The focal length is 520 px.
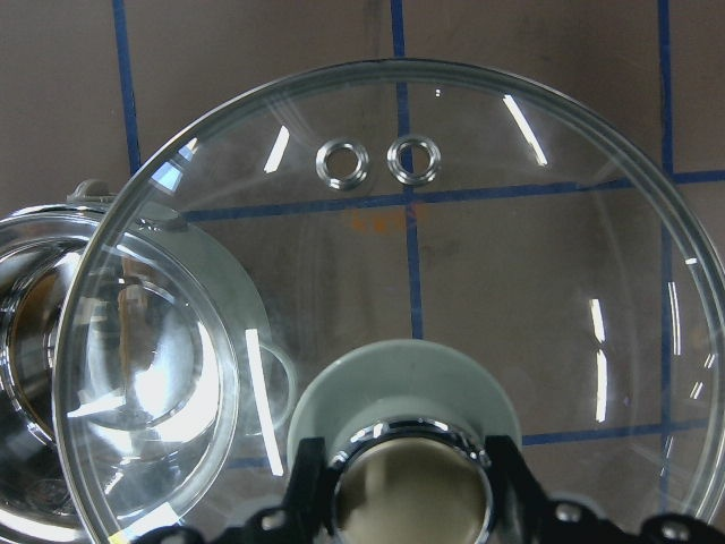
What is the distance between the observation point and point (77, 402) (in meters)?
0.188

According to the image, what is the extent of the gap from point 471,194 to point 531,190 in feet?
0.166

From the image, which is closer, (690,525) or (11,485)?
(690,525)

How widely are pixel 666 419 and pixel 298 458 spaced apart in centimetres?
40.0

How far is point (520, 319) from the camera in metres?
0.468

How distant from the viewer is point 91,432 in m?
0.192

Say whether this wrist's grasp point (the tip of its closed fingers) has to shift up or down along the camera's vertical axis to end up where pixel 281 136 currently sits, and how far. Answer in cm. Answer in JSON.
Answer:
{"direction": "up", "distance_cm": 10.7}

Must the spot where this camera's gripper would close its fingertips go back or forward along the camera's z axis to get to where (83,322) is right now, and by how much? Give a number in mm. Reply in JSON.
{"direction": "forward", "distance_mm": 22}

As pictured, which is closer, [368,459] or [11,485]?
[368,459]

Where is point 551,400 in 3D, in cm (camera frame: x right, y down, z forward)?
(16.3, 11.9, 46.9)

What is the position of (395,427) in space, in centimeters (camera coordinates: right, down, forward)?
(0.7, 4.0, 13.3)

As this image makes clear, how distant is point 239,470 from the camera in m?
0.267

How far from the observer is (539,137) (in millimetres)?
180

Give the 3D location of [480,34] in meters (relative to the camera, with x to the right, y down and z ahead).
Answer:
(0.098, -0.206, 0.459)

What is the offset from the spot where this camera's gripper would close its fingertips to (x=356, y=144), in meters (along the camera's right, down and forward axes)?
(-0.016, -0.108, 0.042)

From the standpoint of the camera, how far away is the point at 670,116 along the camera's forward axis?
47.0 cm

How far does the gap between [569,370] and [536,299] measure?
6.6 cm

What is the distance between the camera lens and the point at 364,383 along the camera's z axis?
0.489ft

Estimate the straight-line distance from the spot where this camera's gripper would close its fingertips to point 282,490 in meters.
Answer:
0.150

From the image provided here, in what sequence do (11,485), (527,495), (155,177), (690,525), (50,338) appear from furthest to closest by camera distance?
(50,338), (11,485), (155,177), (527,495), (690,525)

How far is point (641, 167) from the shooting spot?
6.87 inches

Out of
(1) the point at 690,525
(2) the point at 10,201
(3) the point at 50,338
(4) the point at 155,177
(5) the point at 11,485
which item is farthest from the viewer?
(2) the point at 10,201

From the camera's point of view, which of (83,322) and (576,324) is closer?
(83,322)

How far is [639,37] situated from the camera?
1.515 ft

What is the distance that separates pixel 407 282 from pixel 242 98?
0.931ft

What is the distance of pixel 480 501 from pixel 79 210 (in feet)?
1.074

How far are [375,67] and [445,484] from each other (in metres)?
0.127
